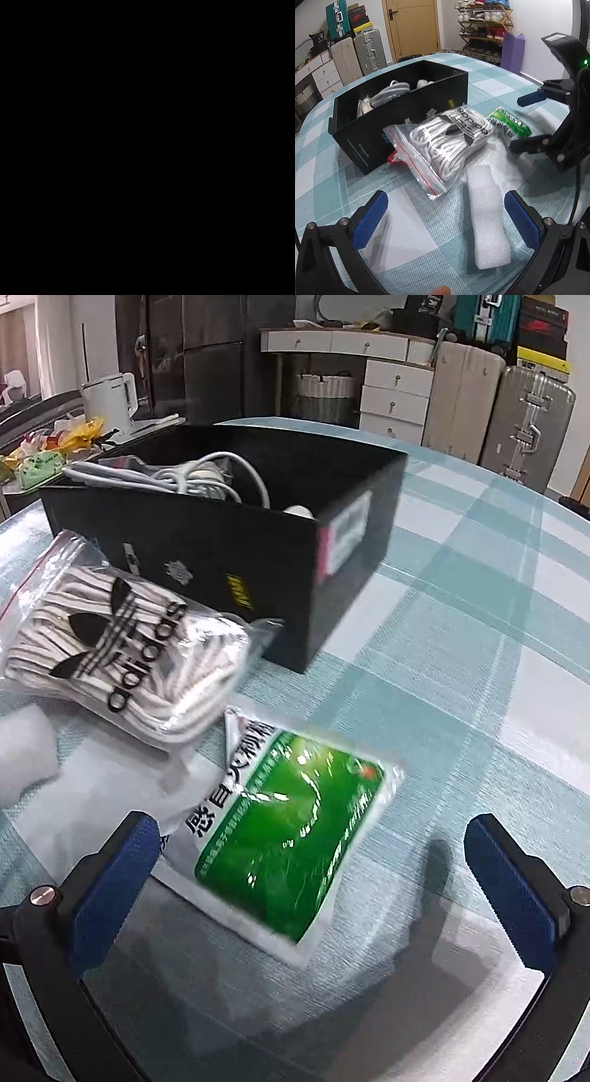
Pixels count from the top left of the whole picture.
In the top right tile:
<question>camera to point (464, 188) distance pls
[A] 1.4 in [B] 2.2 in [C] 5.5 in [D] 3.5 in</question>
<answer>[C]</answer>
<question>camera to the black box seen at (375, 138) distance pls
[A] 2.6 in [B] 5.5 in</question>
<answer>[B]</answer>
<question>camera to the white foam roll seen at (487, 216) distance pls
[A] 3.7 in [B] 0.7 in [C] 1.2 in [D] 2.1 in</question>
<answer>[A]</answer>
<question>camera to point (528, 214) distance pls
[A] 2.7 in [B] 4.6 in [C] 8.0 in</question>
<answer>[A]</answer>
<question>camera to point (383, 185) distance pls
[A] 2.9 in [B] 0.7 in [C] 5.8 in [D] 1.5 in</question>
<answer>[C]</answer>
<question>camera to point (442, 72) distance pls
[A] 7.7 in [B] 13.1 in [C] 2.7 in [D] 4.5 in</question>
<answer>[A]</answer>
